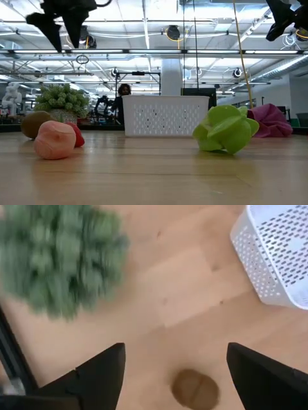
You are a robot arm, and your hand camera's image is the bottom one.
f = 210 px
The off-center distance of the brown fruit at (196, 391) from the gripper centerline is 4.4 centimeters right.
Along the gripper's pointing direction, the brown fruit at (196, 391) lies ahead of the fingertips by 15.5 centimeters.
